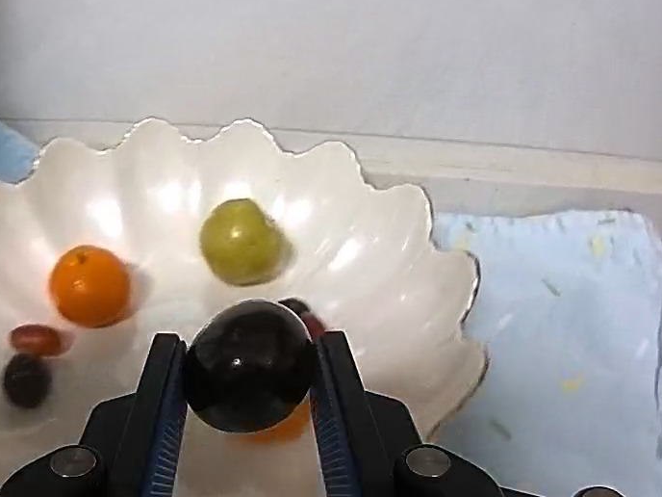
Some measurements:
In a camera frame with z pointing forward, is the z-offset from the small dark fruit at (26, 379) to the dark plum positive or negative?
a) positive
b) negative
b
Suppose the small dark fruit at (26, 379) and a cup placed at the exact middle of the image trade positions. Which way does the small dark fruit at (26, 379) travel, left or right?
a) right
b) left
a
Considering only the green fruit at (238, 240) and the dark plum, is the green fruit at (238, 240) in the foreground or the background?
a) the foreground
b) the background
b
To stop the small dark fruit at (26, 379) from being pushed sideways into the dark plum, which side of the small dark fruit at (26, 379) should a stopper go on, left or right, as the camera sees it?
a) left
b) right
b
